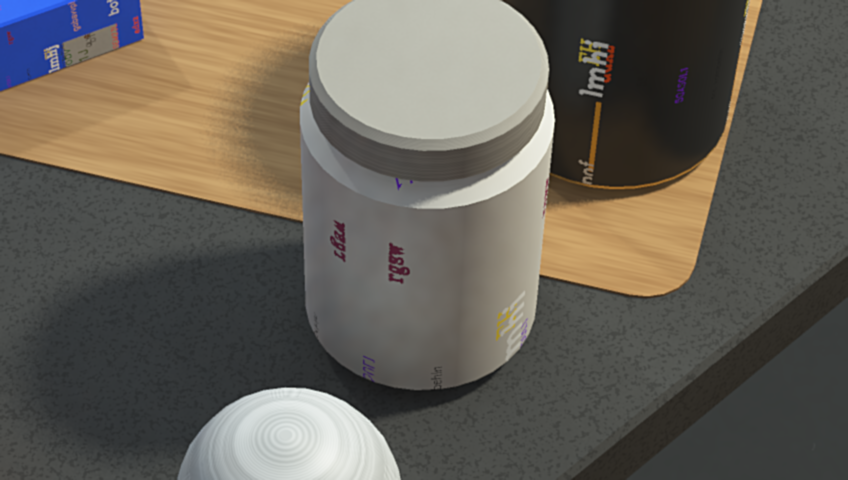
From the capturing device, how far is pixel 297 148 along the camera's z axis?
644 millimetres

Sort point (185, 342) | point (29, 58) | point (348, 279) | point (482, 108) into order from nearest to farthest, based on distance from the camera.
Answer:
point (482, 108) < point (348, 279) < point (185, 342) < point (29, 58)

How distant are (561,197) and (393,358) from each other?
0.093 meters

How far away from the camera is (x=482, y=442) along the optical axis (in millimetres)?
575

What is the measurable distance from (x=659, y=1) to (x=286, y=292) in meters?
0.135

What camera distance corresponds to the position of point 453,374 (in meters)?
0.574

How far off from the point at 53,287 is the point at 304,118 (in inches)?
4.39

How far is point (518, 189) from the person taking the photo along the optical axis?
0.530m

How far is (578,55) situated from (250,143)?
0.366 ft

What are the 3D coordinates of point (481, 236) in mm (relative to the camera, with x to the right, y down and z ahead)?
(15, -1, 534)

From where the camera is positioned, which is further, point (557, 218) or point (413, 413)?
point (557, 218)

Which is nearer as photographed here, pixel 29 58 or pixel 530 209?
pixel 530 209

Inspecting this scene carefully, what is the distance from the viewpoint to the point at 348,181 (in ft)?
1.725

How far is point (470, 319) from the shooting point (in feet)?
1.833

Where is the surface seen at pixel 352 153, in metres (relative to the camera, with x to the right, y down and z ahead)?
(-0.018, -0.021, 0.520)

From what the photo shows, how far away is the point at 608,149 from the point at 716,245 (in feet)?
0.142

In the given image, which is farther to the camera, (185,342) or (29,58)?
(29,58)

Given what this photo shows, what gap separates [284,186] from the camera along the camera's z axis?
63.4cm

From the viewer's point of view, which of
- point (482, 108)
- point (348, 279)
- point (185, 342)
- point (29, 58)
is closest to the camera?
point (482, 108)

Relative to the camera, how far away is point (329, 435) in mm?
509

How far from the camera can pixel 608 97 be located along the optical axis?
1.976 feet

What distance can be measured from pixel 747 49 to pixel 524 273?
0.155 metres

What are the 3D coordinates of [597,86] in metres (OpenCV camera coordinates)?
(0.049, -0.044, 0.600)
